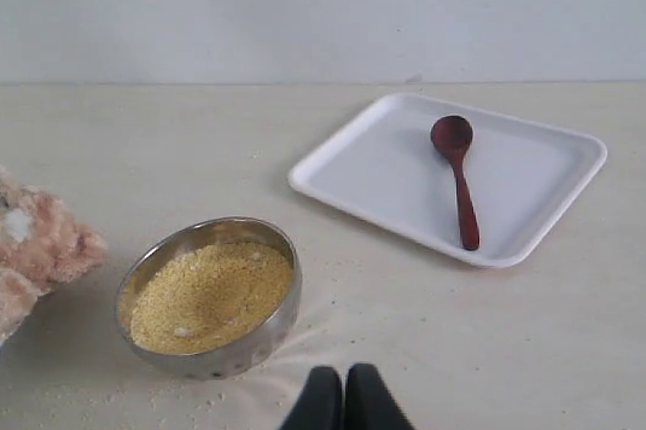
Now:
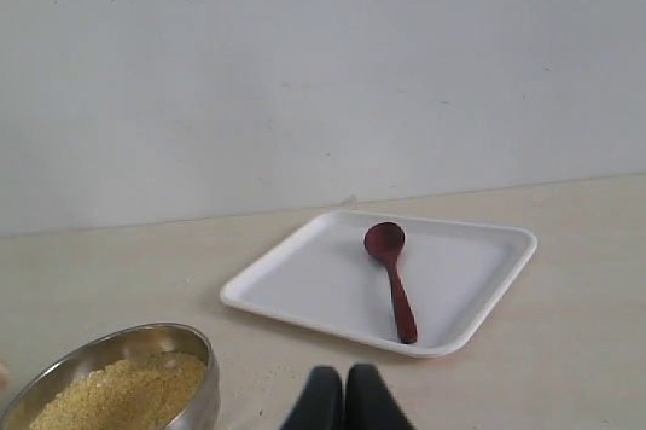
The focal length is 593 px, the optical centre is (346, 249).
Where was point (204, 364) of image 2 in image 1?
[288, 261]
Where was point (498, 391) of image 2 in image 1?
[552, 307]
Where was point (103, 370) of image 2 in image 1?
[194, 253]
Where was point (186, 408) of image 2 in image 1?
[277, 311]
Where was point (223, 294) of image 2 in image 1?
[292, 177]
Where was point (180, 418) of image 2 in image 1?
[272, 319]
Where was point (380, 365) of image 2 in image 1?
[443, 268]
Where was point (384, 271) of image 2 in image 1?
[450, 169]
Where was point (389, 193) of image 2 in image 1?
[457, 76]
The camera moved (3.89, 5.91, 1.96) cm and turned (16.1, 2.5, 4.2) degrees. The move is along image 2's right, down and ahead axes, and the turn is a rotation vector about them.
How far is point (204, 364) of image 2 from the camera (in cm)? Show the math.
Match in image 1: (288, 261)
Lens distortion: small
With the camera's turn undone = (288, 261) rotated by (-16.1, -2.5, -4.2) degrees = (266, 439)
Shift in y = 439 - 364 = 75 px
Pixels from centre = 439 - 249 = 190 px
Depth = (focal length × move down - pixels from centre × move ahead) / shift = (593 × 5.91 - 190 × 1.96) / 75 = (3504.63 - 372.4) / 75 = 3132.23 / 75 = 41.8 cm
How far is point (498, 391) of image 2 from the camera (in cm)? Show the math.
Match in image 1: (552, 307)
Lens distortion: small
With the camera's turn undone = (552, 307) rotated by (-16.1, -2.5, -4.2) degrees = (546, 467)
Shift in y = 467 - 391 = 76 px
Pixels from centre = 467 - 249 = 218 px
Depth = (focal length × move down - pixels from centre × move ahead) / shift = (593 × 5.91 - 218 × 1.96) / 76 = (3504.63 - 427.28) / 76 = 3077.35 / 76 = 40.5 cm
